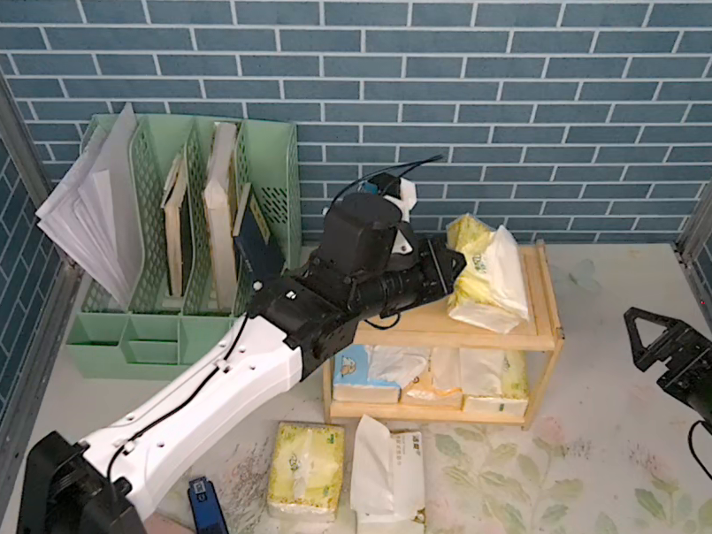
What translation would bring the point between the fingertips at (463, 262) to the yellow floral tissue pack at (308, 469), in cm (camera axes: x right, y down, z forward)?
-19.3, 27.9, 15.0
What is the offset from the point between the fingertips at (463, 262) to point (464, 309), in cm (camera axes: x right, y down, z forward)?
-0.2, 5.6, -2.1
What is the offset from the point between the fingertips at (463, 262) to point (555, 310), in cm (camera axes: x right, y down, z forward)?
13.4, 5.8, 9.2
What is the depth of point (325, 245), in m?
0.585
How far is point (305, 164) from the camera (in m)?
1.115
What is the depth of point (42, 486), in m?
0.454
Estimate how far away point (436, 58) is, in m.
0.979
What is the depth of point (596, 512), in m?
0.915
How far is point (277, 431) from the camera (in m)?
0.942
